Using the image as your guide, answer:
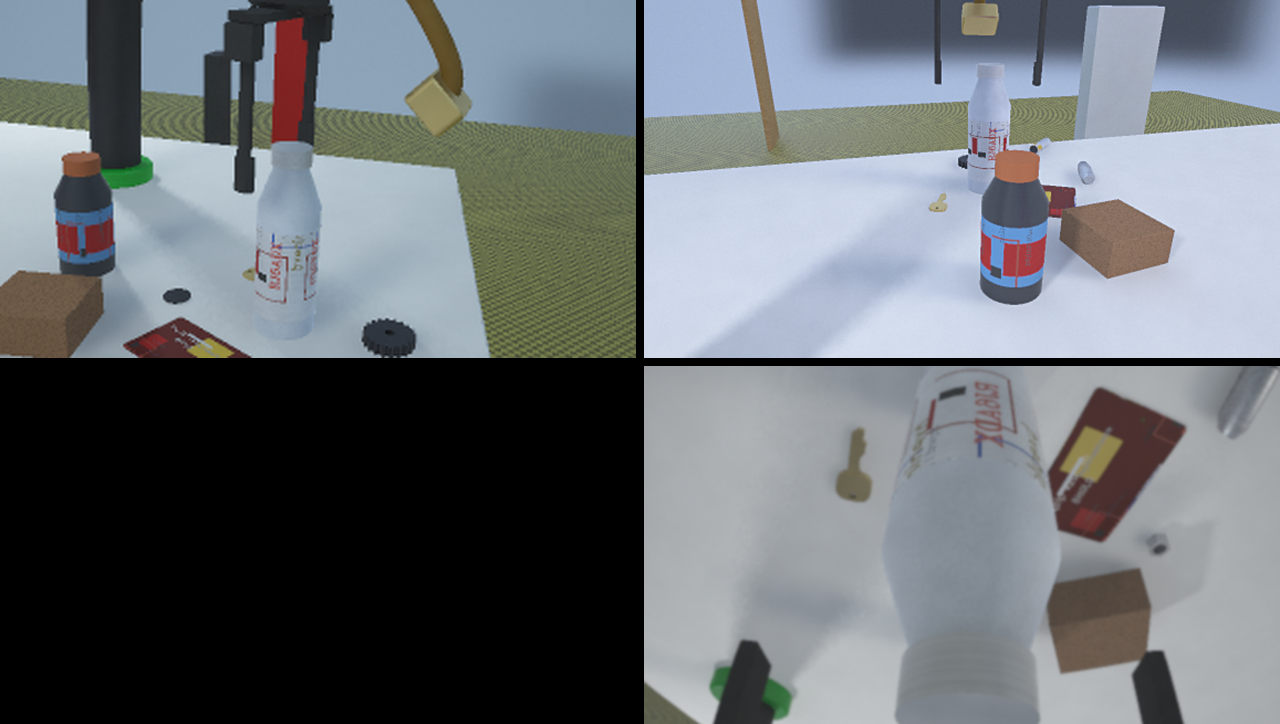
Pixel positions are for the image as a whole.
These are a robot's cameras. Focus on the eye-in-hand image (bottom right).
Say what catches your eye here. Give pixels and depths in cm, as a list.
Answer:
- key (853, 473): 22.0 cm
- plug (1252, 384): 16.1 cm
- nut (1158, 545): 25.4 cm
- box (1100, 620): 25.6 cm
- bottle (971, 549): 9.6 cm
- card (1108, 463): 21.3 cm

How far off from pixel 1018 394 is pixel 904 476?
0.177 ft

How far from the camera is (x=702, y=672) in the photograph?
0.415 m

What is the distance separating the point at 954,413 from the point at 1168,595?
231mm

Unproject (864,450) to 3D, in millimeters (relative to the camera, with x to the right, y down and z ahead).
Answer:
(-47, -45, 210)

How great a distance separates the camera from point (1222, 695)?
0.422 metres

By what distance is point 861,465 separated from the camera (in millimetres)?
219

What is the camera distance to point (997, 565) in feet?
0.313

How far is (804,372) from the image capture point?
0.182 metres

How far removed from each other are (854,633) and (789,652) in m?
0.077

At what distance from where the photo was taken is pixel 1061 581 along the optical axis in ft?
0.920

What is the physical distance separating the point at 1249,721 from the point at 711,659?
2.182 ft

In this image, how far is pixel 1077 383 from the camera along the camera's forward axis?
0.602 feet

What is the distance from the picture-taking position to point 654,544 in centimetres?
27.0

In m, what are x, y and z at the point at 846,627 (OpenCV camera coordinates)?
(-0.087, 0.063, 0.328)
